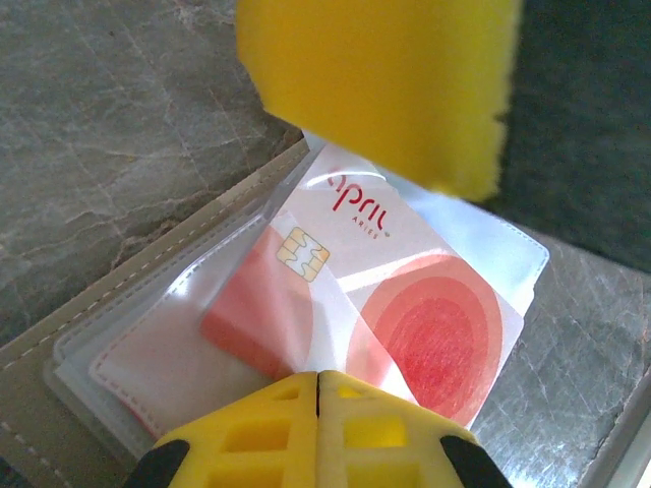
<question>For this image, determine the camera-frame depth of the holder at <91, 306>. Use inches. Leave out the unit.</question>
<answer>3.2</answer>
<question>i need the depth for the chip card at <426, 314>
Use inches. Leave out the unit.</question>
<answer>4.2</answer>
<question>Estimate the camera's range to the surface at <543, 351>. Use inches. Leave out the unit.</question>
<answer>6.6</answer>
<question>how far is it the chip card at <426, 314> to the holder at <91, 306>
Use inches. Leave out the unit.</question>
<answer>3.1</answer>
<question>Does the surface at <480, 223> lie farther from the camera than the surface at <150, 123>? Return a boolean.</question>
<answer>True</answer>
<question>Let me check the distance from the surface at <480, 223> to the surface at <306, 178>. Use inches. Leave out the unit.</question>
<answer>2.7</answer>
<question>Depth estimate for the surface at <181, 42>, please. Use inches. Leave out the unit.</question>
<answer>4.0</answer>
